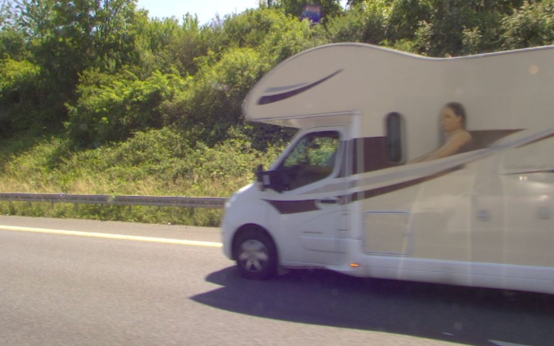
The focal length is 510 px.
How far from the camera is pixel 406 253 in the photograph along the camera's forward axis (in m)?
5.97

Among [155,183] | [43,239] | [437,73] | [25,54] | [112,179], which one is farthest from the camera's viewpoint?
[25,54]

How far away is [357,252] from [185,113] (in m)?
18.2

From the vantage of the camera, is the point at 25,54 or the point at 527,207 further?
the point at 25,54

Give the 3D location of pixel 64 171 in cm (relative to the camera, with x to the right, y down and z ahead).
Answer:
(-976, -6, 2319)

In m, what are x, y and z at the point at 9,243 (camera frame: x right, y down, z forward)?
(-5.76, 1.45, 10.88)

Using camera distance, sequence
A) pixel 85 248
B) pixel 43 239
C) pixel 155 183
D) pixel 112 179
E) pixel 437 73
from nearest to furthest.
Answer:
pixel 437 73
pixel 85 248
pixel 43 239
pixel 155 183
pixel 112 179

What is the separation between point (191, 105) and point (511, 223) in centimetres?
1878

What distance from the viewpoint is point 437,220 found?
5811 mm

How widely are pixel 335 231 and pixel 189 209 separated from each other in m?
9.98

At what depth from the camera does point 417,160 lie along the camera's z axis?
5.92 metres

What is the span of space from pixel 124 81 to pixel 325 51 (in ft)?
77.7

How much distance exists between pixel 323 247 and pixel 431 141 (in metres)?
1.88

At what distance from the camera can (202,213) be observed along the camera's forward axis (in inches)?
605

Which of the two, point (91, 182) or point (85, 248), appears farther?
point (91, 182)

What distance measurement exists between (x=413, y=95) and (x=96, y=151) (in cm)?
2005

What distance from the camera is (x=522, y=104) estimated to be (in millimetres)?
5399

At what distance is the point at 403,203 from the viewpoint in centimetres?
602

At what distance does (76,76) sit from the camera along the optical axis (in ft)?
99.6

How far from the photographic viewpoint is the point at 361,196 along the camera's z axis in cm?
640

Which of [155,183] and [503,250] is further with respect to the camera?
[155,183]

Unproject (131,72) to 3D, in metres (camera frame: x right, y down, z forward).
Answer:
(-8.19, -5.44, 28.39)

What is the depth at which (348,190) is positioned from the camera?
6.47 meters
